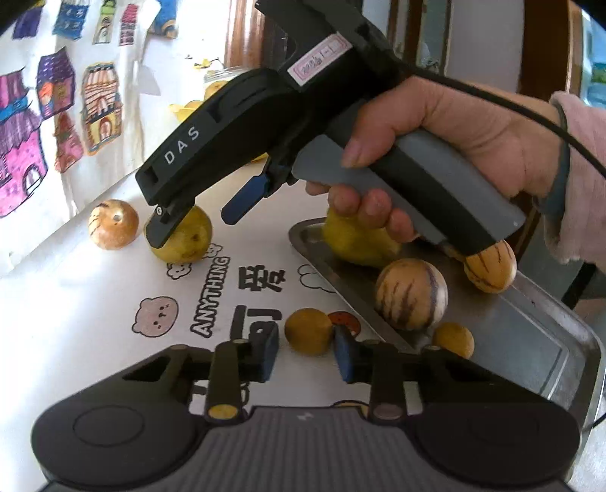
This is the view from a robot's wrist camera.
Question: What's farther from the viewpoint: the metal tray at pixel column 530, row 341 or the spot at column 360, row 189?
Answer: the metal tray at pixel column 530, row 341

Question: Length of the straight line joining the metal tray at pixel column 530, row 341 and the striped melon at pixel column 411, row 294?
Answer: 13.7 cm

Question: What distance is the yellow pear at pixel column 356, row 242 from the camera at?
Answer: 21.8 cm

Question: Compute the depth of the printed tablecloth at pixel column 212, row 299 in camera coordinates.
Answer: 19.4 cm

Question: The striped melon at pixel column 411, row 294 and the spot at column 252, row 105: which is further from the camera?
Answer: the striped melon at pixel column 411, row 294

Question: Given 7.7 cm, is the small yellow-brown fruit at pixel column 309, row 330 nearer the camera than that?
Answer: no

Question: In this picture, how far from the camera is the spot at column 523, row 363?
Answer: 15.9 cm

